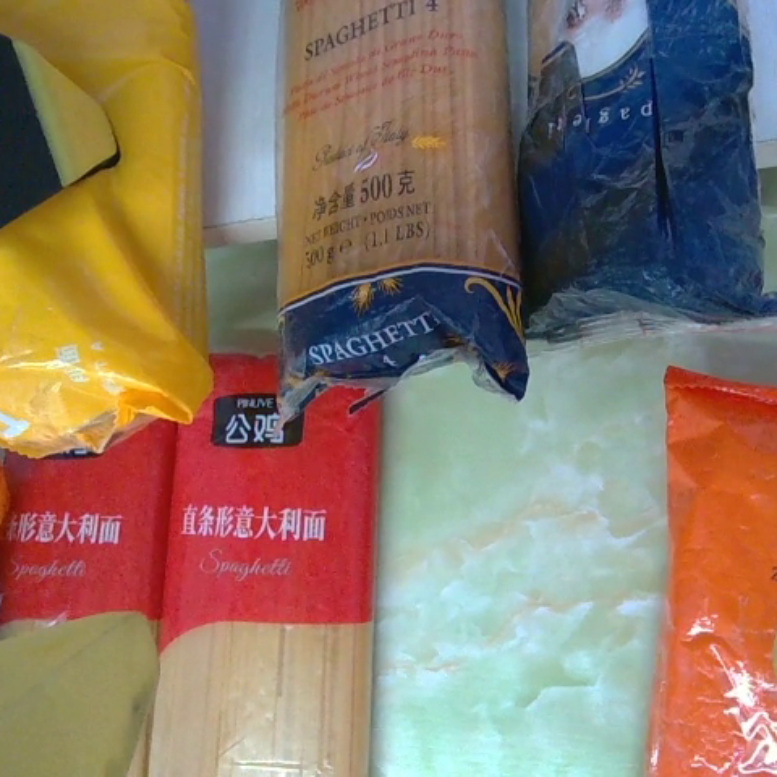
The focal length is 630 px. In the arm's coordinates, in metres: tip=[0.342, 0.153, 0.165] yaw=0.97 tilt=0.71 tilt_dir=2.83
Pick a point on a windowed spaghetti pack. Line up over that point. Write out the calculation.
Windowed spaghetti pack: pixel (400, 233)
Where the gripper would land: (561, 577)
Error right in the picture ≈ -0.026 m
Error up in the picture ≈ 0.093 m
Picture right, in the arm's axes = (cos(yaw), sin(yaw)) = (cos(0.97), sin(0.97)) = (0.565, 0.825)
Picture up, in the arm's axes = (-sin(yaw), cos(yaw)) = (-0.825, 0.565)
Move = error right · picture right + error up · picture up = -0.026 · (0.565, 0.825) + 0.093 · (-0.825, 0.565) = (-0.091, 0.031) m
New position = tip + move = (0.342, 0.153) + (-0.091, 0.031) = (0.251, 0.184) m
Distance to move = √((-0.091)² + 0.031²) = 0.096 m
Lined up to begin with (within 0.02 m)? 0.096 ≥ 0.02, so no
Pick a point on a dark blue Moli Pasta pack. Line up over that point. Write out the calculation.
Dark blue Moli Pasta pack: pixel (640, 206)
Where the gripper would land: (561, 577)
Error right in the picture ≈ 0.035 m
Error up in the picture ≈ 0.091 m
Picture right, in the arm's axes = (cos(yaw), sin(yaw)) = (cos(0.97), sin(0.97)) = (0.565, 0.825)
Picture up, in the arm's axes = (-sin(yaw), cos(yaw)) = (-0.825, 0.565)
Move = error right · picture right + error up · picture up = 0.035 · (0.565, 0.825) + 0.091 · (-0.825, 0.565) = (-0.055, 0.080) m
New position = tip + move = (0.342, 0.153) + (-0.055, 0.080) = (0.287, 0.233) m
Distance to move = √((-0.055)² + 0.080²) = 0.097 m
Lined up to begin with (within 0.02 m)? 0.097 ≥ 0.02, so no
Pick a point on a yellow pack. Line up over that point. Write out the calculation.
Yellow pack: pixel (72, 316)
Where the gripper would land: (561, 577)
Error right in the picture ≈ -0.121 m
Error up in the picture ≈ 0.078 m
Picture right, in the arm's axes = (cos(yaw), sin(yaw)) = (cos(0.97), sin(0.97)) = (0.565, 0.825)
Picture up, in the arm's axes = (-sin(yaw), cos(yaw)) = (-0.825, 0.565)
Move = error right · picture right + error up · picture up = -0.121 · (0.565, 0.825) + 0.078 · (-0.825, 0.565) = (-0.133, -0.056) m
New position = tip + move = (0.342, 0.153) + (-0.133, -0.056) = (0.209, 0.097) m
Distance to move = √((-0.133)² + (-0.056)²) = 0.144 m
Lined up to begin with (within 0.02 m)? 0.144 ≥ 0.02, so no
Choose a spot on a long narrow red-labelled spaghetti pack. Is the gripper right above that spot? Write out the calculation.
Long narrow red-labelled spaghetti pack: pixel (266, 622)
Where the gripper would land: (561, 577)
Error right in the picture ≈ -0.105 m
Error up in the picture ≈ -0.013 m
Picture right, in the arm's axes = (cos(yaw), sin(yaw)) = (cos(0.97), sin(0.97)) = (0.565, 0.825)
Picture up, in the arm's axes = (-sin(yaw), cos(yaw)) = (-0.825, 0.565)
Move = error right · picture right + error up · picture up = -0.105 · (0.565, 0.825) + (-0.013) · (-0.825, 0.565) = (-0.049, -0.094) m
New position = tip + move = (0.342, 0.153) + (-0.049, -0.094) = (0.293, 0.059) m
Distance to move = √((-0.049)² + (-0.094)²) = 0.106 m
Lined up (within 0.02 m)? 0.106 ≥ 0.02, so no
